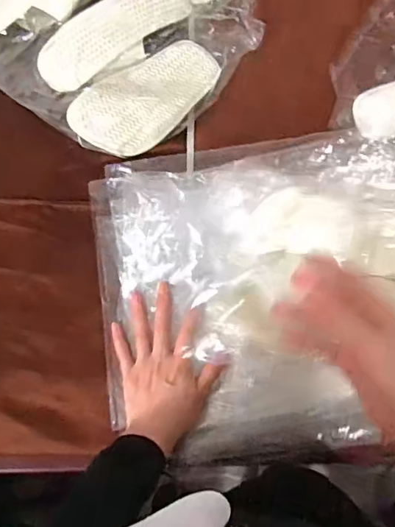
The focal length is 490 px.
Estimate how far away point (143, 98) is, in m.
0.605
